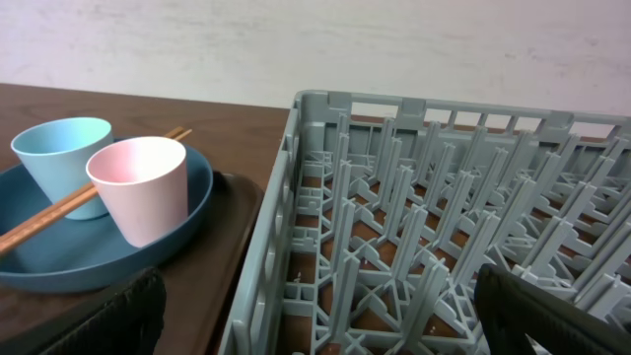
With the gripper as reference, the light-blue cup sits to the left.
